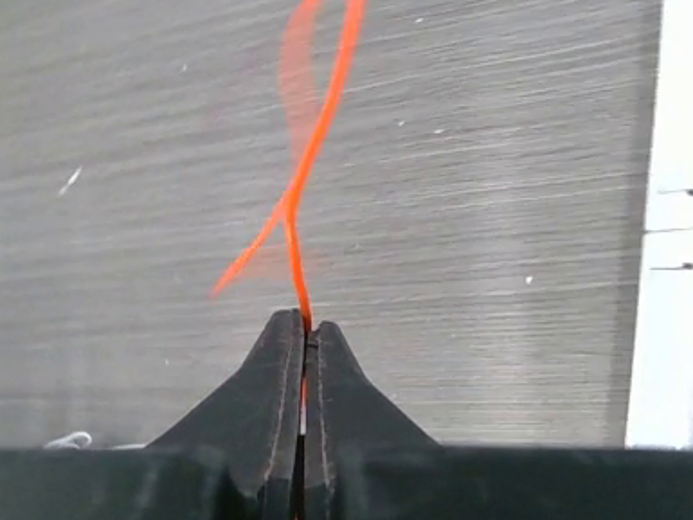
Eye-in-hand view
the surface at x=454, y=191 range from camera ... 36.6 cm.
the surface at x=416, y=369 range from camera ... 36.5 cm.
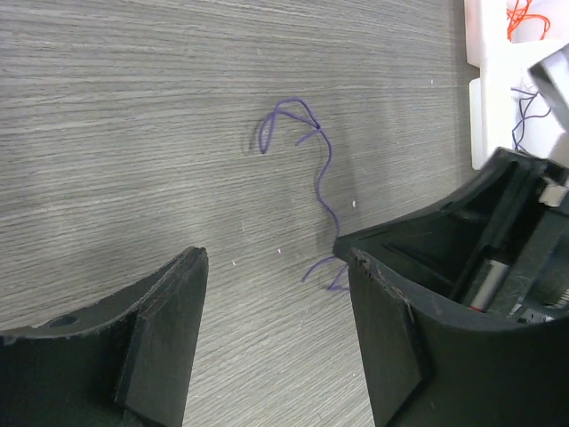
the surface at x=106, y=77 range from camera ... 17.0 cm.
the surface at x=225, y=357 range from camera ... 20.6 cm.
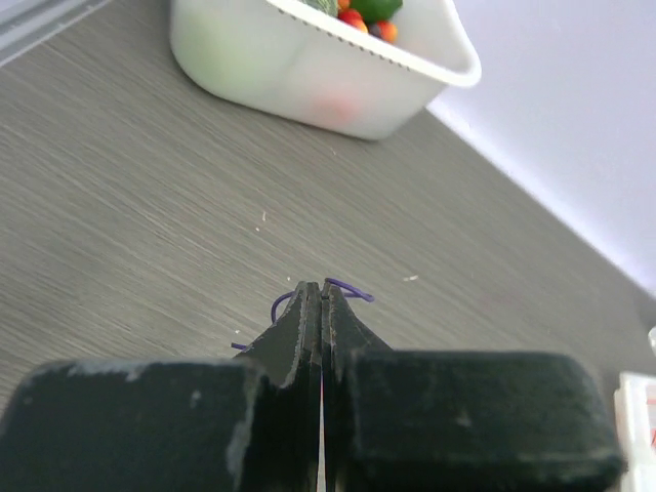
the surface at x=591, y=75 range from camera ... 58.0 cm.
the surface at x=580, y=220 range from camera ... 75.7 cm.
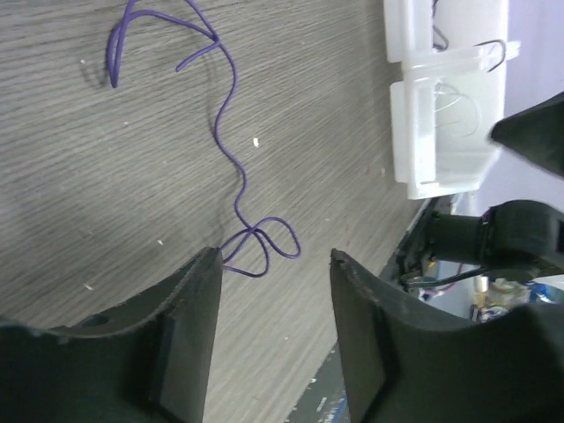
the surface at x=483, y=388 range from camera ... 4.3 cm.
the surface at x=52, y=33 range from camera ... 11.8 cm.
